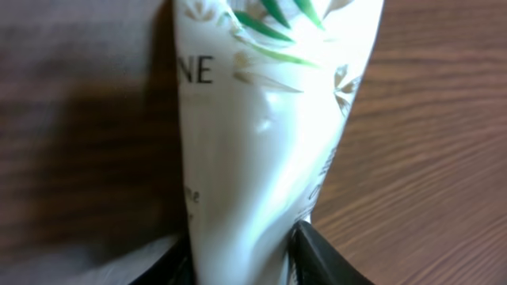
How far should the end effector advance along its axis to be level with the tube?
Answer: Around 0.011 m to go.
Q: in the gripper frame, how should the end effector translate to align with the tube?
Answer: Shift 0.007 m right and 0.063 m up.
